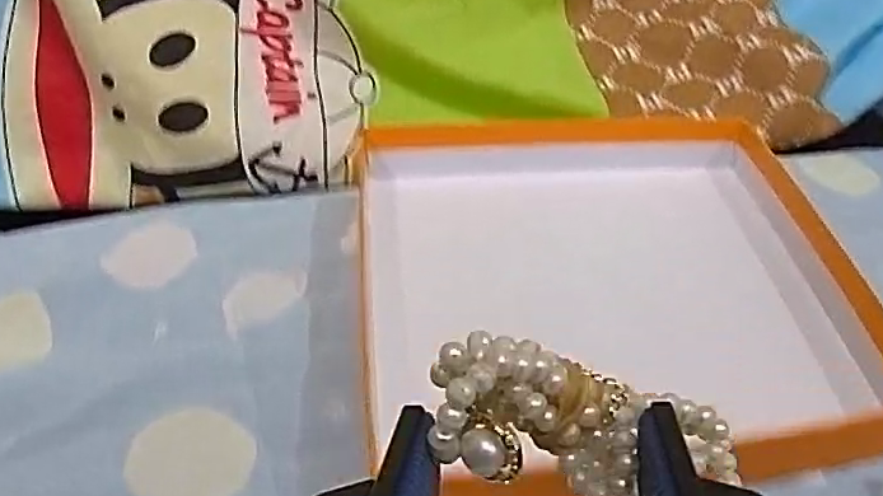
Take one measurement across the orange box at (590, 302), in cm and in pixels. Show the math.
Actual size ≈ 21.8 cm
Endpoints: (363, 306), (878, 299)
Size in the image = √((878 - 363)² + (306 - 299)²) = 515 px
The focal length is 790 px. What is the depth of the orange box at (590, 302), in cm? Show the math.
Distance = focal length × actual size / size in the image = 790 × 21.8 / 515 = 33.4 cm
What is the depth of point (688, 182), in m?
0.414
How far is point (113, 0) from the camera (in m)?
0.349
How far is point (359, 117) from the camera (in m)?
0.426
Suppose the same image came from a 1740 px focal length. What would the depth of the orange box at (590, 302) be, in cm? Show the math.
Distance = focal length × actual size / size in the image = 1740 × 21.8 / 515 = 73.7 cm
